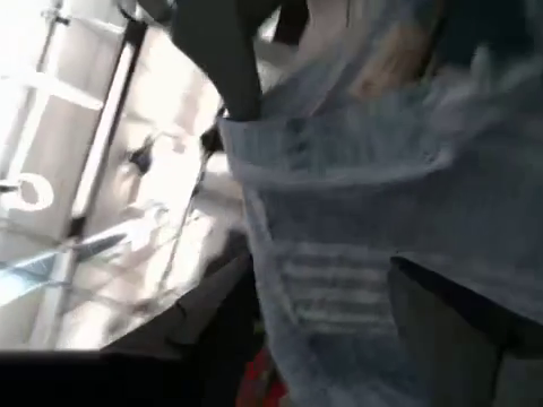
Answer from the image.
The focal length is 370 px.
How much distance separates the camera from pixel column 421, row 297?
8.0 cm
How much distance separates the camera from pixel column 233, row 390?
6.9 cm
How much distance separates the camera from pixel column 223, row 287?
8.0 cm
How much distance separates the camera from pixel column 224, row 299?
7.5 cm
How much distance separates the camera from pixel column 235, row 312?
7.0 cm
